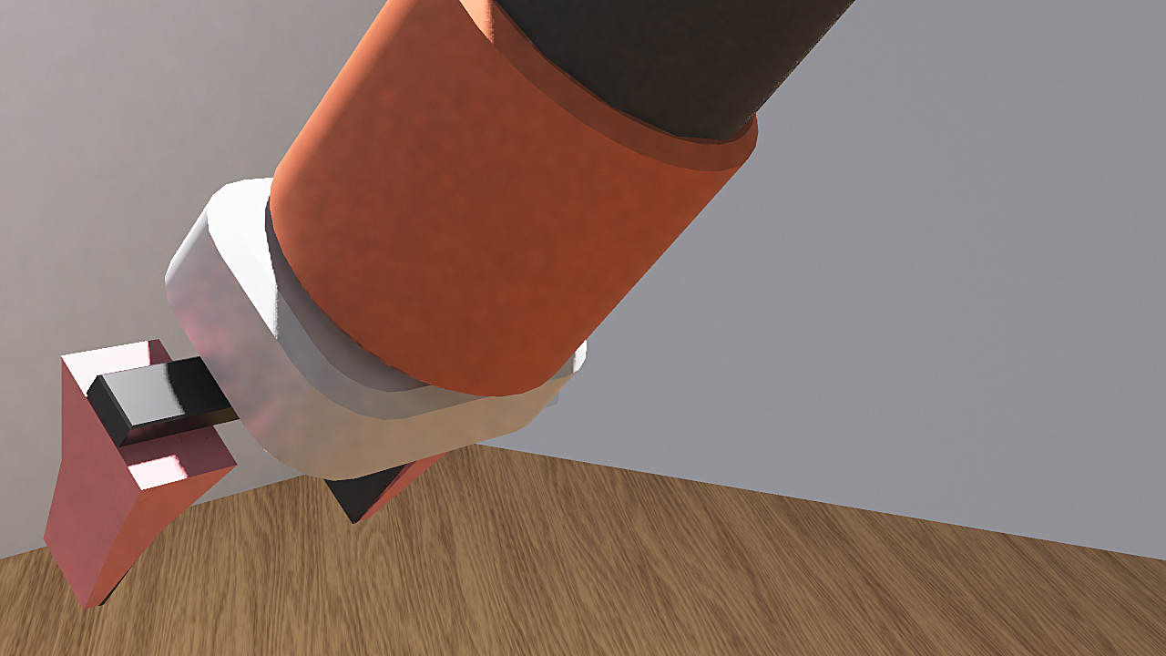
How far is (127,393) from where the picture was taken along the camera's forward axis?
26.8 cm

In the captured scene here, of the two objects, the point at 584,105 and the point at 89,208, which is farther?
the point at 89,208

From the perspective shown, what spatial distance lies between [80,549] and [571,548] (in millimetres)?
3451

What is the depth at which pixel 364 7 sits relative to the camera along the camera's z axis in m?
3.352

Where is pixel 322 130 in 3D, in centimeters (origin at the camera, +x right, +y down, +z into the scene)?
(-4.4, -3.4, 26.6)

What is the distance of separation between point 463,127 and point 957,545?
437.6cm

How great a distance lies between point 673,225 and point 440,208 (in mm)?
39

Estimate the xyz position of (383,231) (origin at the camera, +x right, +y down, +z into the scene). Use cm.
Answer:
(-3.3, -1.6, 25.6)

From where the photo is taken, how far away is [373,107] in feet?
0.834

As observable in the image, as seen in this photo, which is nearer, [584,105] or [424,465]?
[584,105]

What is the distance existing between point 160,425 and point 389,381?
0.040m

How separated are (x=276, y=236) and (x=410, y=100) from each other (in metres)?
0.045

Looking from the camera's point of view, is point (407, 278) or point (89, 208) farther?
point (89, 208)

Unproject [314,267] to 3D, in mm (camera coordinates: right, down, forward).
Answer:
(-46, -10, 266)

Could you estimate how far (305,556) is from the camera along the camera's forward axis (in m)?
3.316

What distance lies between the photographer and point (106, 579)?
0.302 m

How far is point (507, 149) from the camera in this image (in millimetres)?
241

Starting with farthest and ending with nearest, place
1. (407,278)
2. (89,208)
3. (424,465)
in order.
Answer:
(89,208) → (424,465) → (407,278)

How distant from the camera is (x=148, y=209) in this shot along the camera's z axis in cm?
299.8

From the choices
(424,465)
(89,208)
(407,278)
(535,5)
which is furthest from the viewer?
(89,208)

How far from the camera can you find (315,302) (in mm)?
269

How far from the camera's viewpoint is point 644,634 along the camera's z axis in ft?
11.013

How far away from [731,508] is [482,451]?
69.6cm
